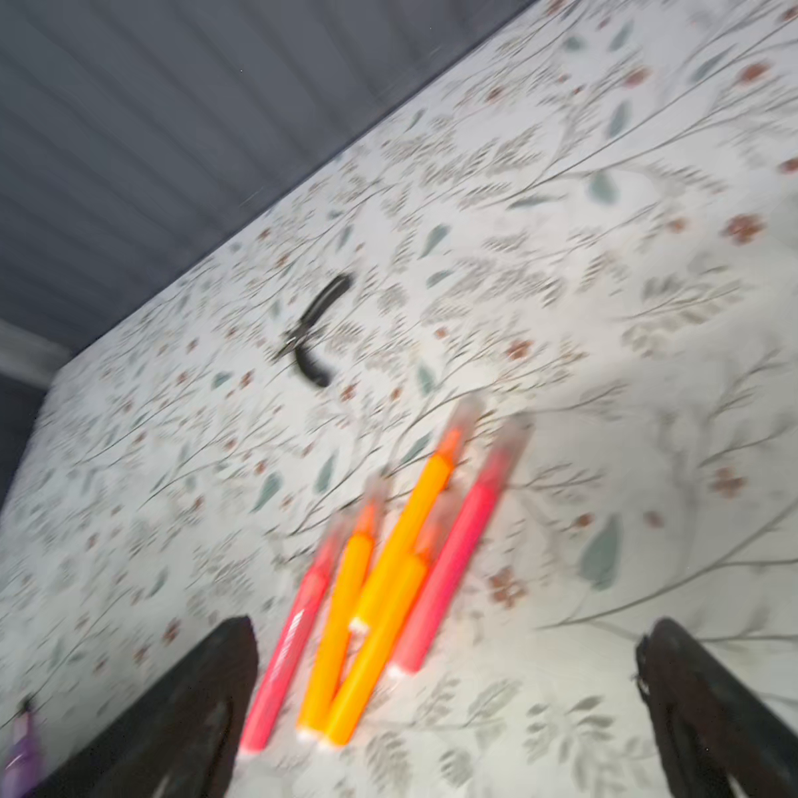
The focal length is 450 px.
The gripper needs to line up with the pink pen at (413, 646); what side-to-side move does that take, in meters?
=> Left 0.016 m
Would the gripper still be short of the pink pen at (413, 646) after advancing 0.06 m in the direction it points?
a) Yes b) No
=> a)
